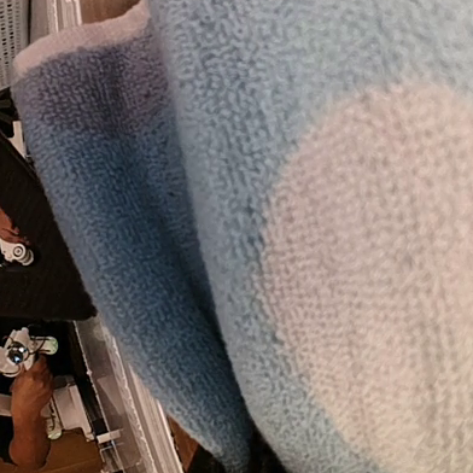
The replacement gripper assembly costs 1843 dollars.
With depth held fixed, what translation aligns the gripper with the towel at [383, 222]? Reply in plain English. Answer: Adjust 0.6 inches to the right and 2.7 inches up.
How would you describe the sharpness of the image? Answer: The image is somewhat soft and grainy, with little fine detail in the background.
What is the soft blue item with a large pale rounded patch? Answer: It appears to be a terry cloth towel.
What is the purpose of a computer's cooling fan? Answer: A cooling fan moves air through the computer to carry heat away from its components.
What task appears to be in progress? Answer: Handling a towel.
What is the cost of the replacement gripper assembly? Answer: The replacement gripper assembly costs 1843 dollars.
